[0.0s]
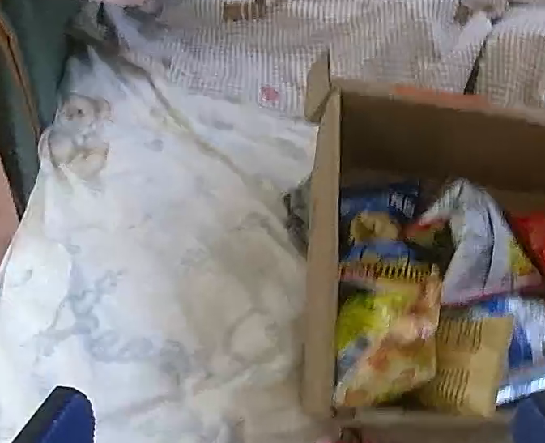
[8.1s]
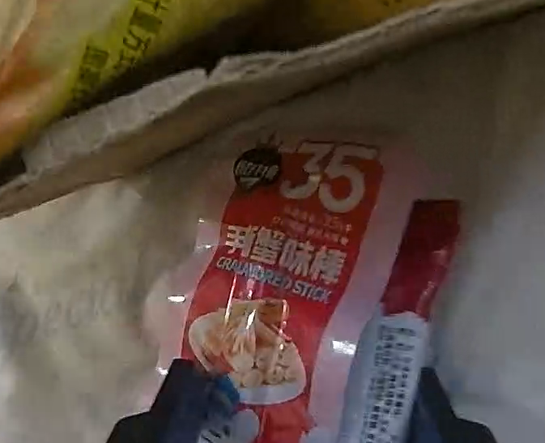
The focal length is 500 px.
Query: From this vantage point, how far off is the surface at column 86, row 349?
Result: About 12.7 cm
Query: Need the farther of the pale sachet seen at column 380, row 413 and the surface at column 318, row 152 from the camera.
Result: The surface at column 318, row 152
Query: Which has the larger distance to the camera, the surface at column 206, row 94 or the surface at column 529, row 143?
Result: The surface at column 529, row 143
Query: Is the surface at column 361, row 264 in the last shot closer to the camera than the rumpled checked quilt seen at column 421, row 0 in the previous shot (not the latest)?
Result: Yes
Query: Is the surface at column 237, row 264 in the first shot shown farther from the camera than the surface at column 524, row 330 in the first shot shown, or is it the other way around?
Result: The surface at column 237, row 264 in the first shot shown
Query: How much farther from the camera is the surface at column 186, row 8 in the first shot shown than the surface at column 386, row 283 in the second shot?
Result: 53.5 cm
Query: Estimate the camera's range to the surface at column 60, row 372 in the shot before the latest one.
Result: About 30.9 cm
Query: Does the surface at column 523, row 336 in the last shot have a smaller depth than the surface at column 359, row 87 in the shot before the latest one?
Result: Yes
